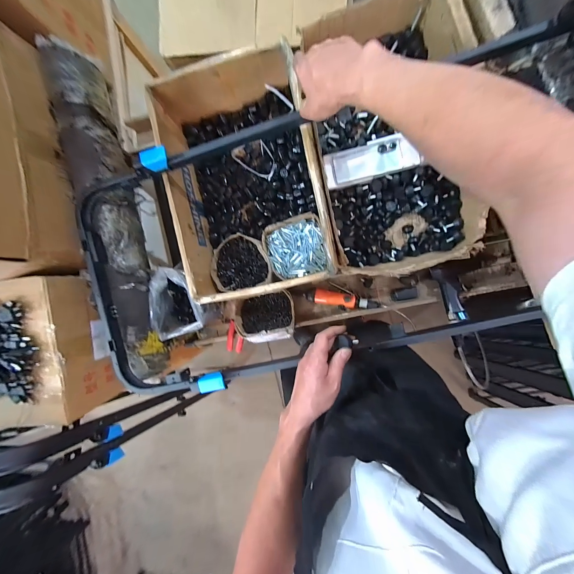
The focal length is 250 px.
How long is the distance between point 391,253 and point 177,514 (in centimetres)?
206.7

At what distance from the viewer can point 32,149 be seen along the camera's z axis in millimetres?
532

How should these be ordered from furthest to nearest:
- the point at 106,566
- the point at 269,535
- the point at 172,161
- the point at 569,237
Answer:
the point at 106,566 → the point at 172,161 → the point at 269,535 → the point at 569,237

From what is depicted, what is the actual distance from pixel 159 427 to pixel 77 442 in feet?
3.62

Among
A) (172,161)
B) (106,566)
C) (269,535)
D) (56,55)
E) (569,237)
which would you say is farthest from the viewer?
(106,566)

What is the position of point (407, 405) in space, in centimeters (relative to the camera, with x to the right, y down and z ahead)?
(17.9, 17.8, 36.9)

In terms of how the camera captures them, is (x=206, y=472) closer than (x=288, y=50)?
No

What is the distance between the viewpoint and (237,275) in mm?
676

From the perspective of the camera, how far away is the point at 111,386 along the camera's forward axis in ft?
2.20

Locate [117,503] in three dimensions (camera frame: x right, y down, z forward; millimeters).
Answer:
(-1092, 1397, 1597)

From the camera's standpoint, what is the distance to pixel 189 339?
80.6 centimetres

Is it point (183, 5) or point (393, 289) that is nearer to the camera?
point (393, 289)

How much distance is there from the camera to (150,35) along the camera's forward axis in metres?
1.37

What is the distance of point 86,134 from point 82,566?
2.75 meters

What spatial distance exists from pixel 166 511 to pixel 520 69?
8.252 ft

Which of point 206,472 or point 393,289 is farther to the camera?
point 206,472

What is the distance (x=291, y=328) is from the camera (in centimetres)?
66.9

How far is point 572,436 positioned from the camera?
0.15 metres

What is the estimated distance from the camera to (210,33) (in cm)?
138.3

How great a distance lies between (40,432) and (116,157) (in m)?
0.82

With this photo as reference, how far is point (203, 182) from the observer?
0.71 meters

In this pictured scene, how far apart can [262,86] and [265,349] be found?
3.823ft

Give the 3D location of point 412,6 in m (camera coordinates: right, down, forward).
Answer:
(0.275, -0.615, 0.542)
